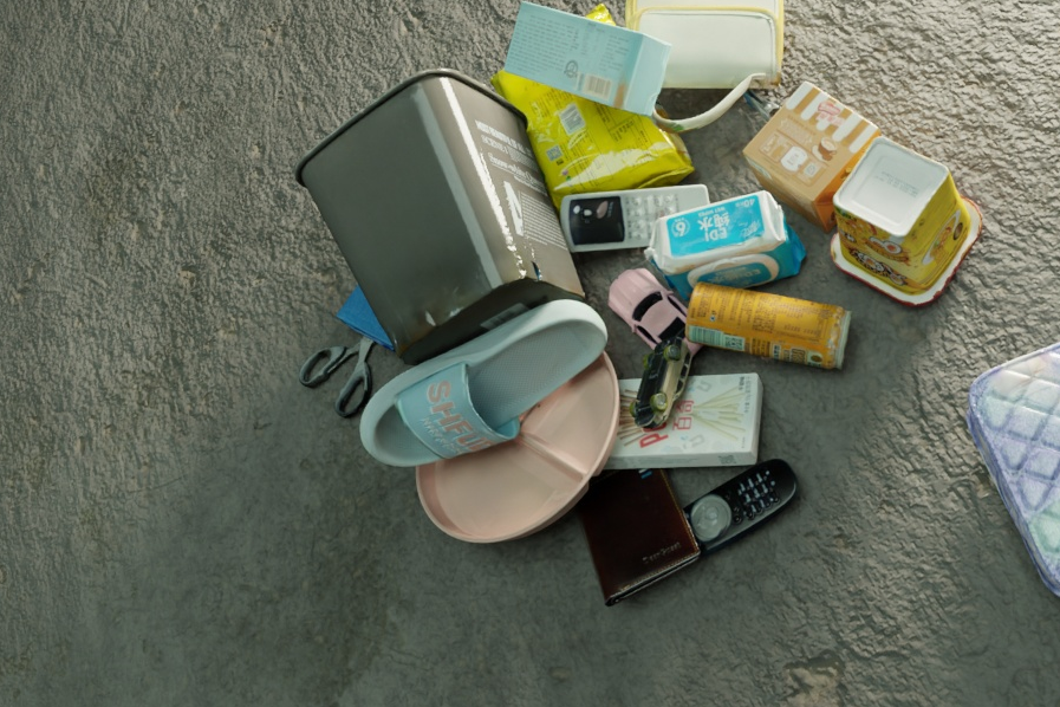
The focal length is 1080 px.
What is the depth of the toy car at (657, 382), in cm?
99.7
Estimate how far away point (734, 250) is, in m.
0.999
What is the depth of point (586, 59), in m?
1.054
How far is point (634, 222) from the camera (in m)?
1.074
